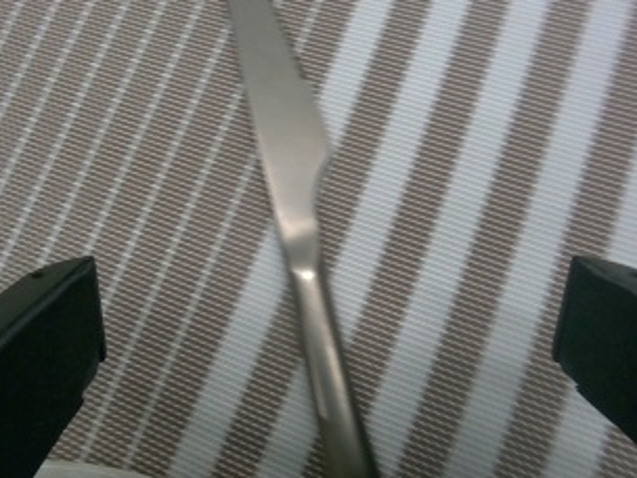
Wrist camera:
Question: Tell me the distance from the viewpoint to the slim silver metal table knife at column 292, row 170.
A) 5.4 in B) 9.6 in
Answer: A

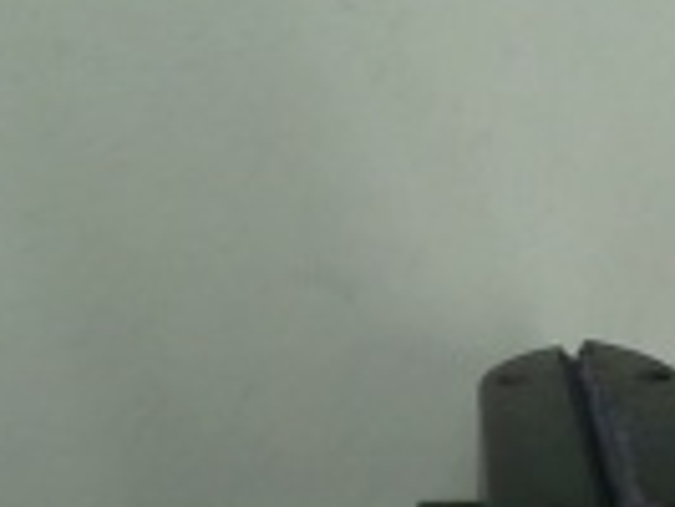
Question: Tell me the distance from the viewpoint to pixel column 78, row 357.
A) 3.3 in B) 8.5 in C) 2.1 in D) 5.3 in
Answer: D

